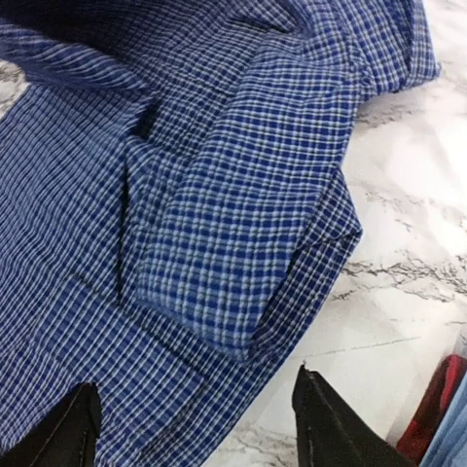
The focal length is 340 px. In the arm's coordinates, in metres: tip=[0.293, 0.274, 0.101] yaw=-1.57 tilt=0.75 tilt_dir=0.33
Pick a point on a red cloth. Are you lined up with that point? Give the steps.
Red cloth: at (413, 445)
Going straight down, the gripper lands at: (229, 364)
Gap right in the image ≈ 0.095 m
Gap up in the image ≈ -0.047 m
Image right, in the arm's axes = (cos(yaw), sin(yaw)) = (cos(-1.57), sin(-1.57)) = (0.001, -1.000)
Image up, in the arm's axes = (-sin(yaw), cos(yaw)) = (1.000, 0.001)
Move = gap right · image right + gap up · image up = 0.095 · (0.001, -1.000) + (-0.047) · (1.000, 0.001) = (-0.047, -0.095) m
Goal = tip + move = (0.293, 0.274) + (-0.047, -0.095) = (0.246, 0.179) m
Distance to move = √((-0.047)² + (-0.095)²) = 0.106 m
Lined up (within 0.02 m)? 0.106 ≥ 0.02, so no
